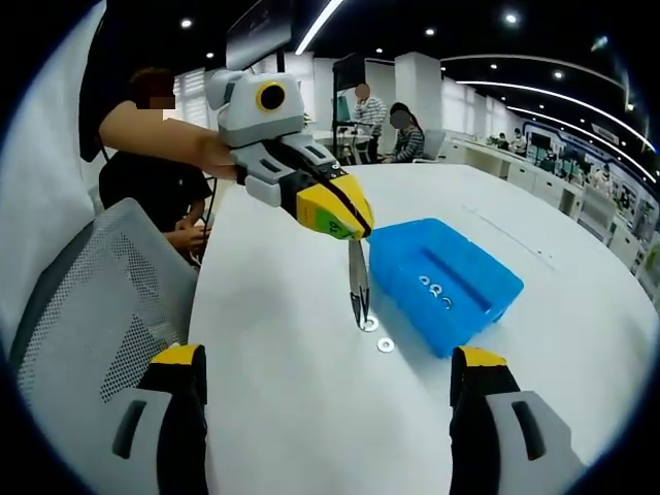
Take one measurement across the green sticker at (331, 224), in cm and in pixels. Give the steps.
Physical size ≈ 2.6 cm
Edges: (315, 218), (352, 233)
Apparent size = √((352 − 315)² + (233 − 218)²) = 40 px
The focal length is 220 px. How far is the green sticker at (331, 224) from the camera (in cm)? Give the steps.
Depth = focal length × physical size ÷ apparent size = 220 × 2.6 ÷ 40 = 14.3 cm
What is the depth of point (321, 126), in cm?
387.4
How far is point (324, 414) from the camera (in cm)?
13.4
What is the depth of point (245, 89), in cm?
12.8
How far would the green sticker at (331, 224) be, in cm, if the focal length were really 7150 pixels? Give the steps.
Depth = focal length × physical size ÷ apparent size = 7150 × 2.6 ÷ 40 = 464.8 cm
